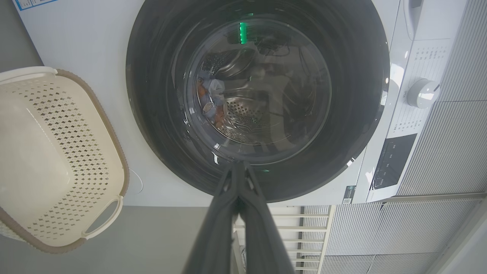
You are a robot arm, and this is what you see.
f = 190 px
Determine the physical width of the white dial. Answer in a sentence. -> Side to side, the width of the white dial is about 0.051 m.
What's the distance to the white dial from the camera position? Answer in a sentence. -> The estimated depth of the white dial from the camera is 0.314 m.
